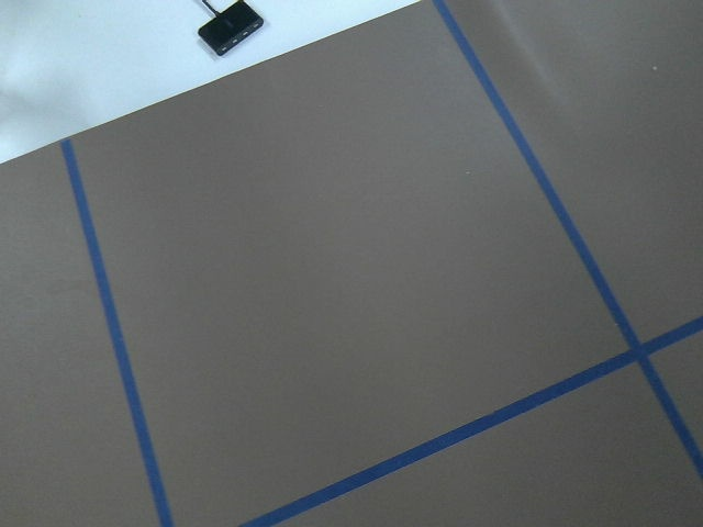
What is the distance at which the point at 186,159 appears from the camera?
1.606ft

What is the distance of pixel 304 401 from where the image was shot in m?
0.425

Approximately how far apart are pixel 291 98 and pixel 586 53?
11.58 inches

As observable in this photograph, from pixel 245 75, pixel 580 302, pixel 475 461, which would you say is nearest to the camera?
pixel 475 461

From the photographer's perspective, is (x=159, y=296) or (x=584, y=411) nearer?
(x=584, y=411)

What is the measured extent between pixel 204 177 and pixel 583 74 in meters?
0.380

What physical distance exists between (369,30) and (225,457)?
42.9 cm

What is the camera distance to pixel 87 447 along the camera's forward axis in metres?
0.422

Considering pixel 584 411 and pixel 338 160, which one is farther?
pixel 338 160

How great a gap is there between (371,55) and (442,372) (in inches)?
12.53

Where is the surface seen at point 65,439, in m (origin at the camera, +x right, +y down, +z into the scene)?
(-0.239, 0.145, 0.424)

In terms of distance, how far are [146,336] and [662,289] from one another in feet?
1.471

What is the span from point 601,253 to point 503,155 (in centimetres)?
12.4

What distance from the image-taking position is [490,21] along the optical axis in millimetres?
517

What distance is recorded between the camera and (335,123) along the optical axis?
493mm

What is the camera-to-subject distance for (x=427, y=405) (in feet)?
1.376

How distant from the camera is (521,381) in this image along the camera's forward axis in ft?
1.382

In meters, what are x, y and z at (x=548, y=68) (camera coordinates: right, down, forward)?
(0.193, -0.193, 0.499)

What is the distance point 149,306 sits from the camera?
452 mm

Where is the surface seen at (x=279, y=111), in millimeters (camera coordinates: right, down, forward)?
(-71, -151, 500)

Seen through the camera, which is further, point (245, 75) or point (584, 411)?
point (245, 75)

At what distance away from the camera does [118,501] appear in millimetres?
410

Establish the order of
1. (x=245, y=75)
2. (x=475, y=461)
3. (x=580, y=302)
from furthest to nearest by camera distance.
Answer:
(x=245, y=75)
(x=580, y=302)
(x=475, y=461)
